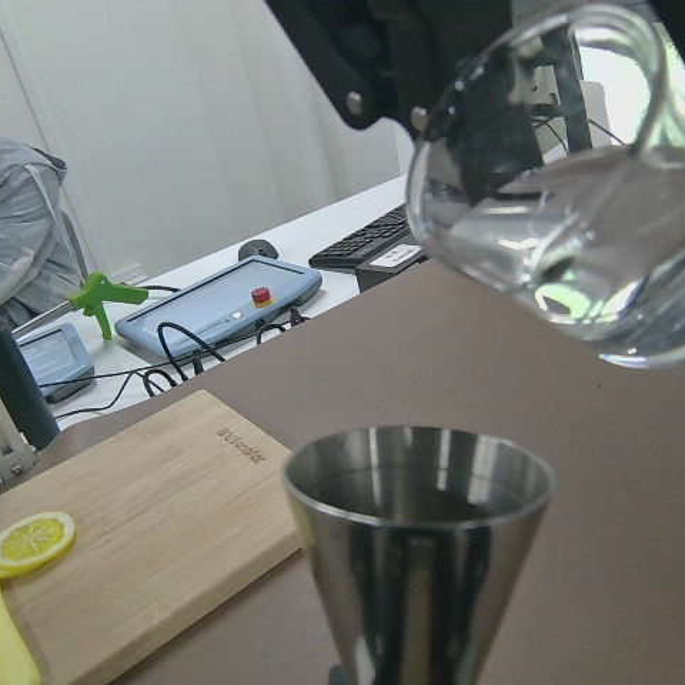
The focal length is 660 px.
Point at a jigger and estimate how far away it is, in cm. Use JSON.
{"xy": [396, 485], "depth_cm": 13.8}
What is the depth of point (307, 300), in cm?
107.1
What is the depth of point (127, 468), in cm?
54.7
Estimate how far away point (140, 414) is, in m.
0.649
